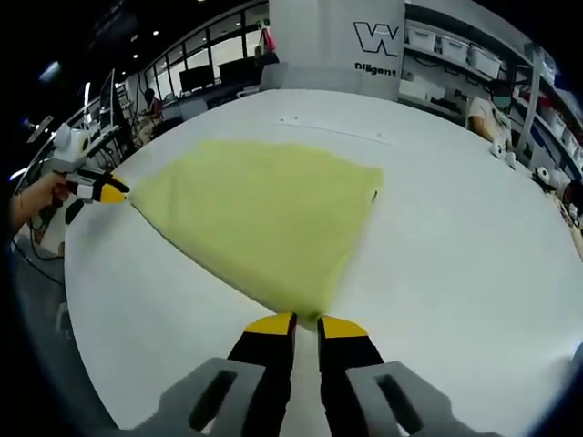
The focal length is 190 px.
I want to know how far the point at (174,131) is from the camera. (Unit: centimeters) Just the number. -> 49.8
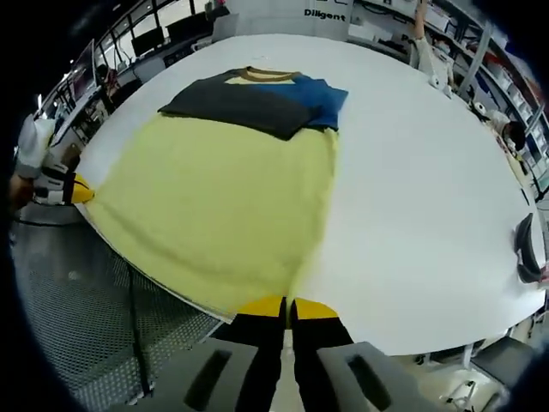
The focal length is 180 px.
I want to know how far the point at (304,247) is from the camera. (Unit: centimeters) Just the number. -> 15.2
